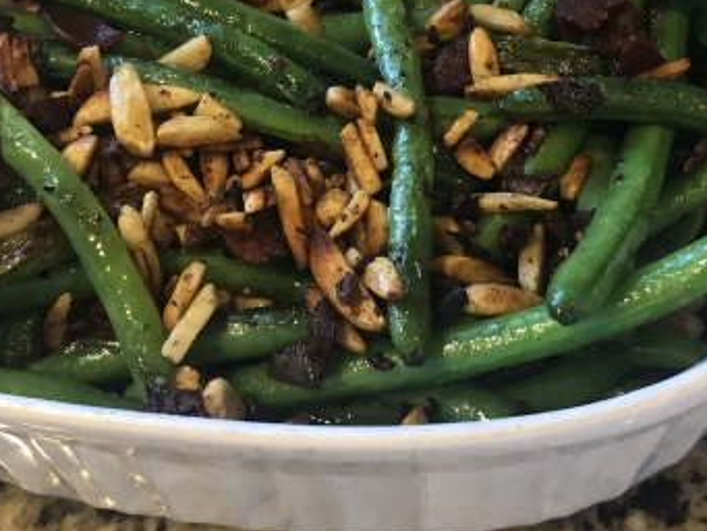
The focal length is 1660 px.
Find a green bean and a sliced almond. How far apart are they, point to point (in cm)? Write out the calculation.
Green bean: pixel (618, 314), depth ≈ 31.3 cm
Sliced almond: pixel (343, 285), depth ≈ 32.1 cm
Difference across the image ≈ 5.2 cm
Depth difference = 32.1 - 31.3 = 0.8 cm
Total distance = √(difference across the image² + depth difference²) = √(5.2² + 0.8²) = 5.3 cm
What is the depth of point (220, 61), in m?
0.361
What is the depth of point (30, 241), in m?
0.334
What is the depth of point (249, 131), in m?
0.352
